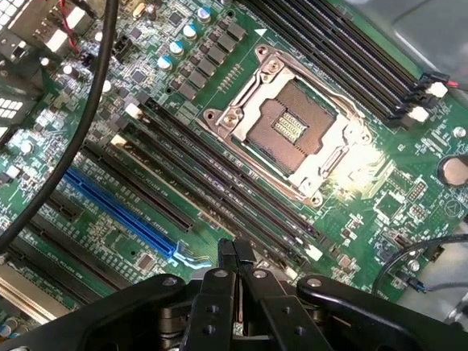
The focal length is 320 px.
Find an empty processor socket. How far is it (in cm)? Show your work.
Position in the image: (291, 125)
Opposite edges: (242, 90), (338, 163)
Span in the image = √((338 - 242)² + (163 - 90)²) = 121 px
Real span ≈ 8.3 cm
Distance from the camera = focal length × real span / span in the image = 320 × 8.3 / 121 = 22.0 cm
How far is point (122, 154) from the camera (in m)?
0.21
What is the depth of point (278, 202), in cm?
21.7
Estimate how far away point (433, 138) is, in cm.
22.2
